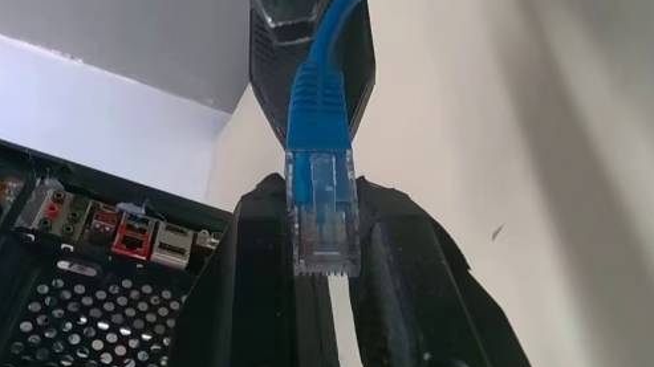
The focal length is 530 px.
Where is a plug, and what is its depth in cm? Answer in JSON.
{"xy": [320, 162], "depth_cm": 8.8}
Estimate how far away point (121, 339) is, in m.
0.268
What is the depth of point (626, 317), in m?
0.138
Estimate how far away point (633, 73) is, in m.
0.161
